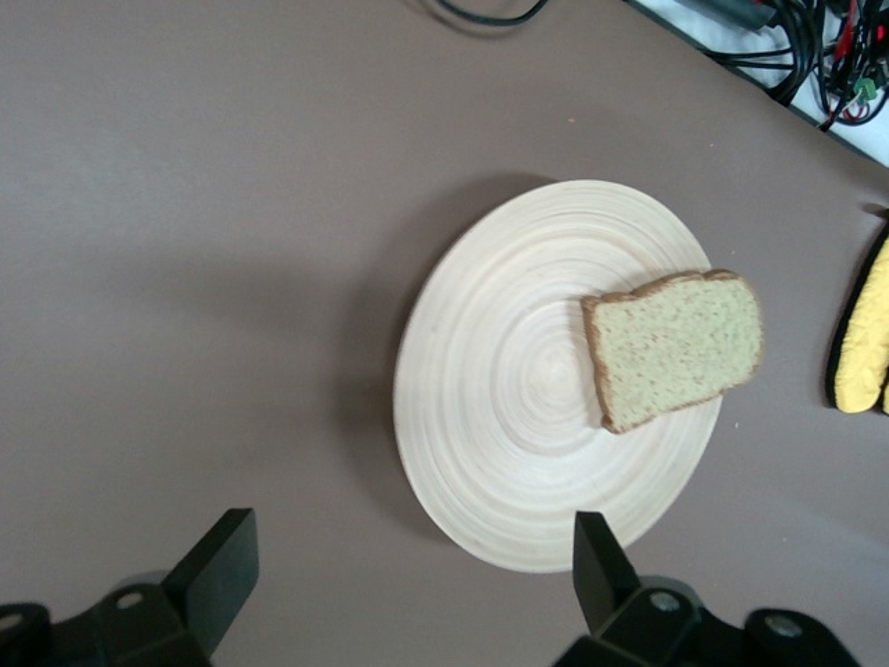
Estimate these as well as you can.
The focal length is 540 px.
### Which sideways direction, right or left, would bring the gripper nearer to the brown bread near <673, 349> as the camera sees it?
right

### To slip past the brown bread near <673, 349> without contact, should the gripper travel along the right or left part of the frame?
left

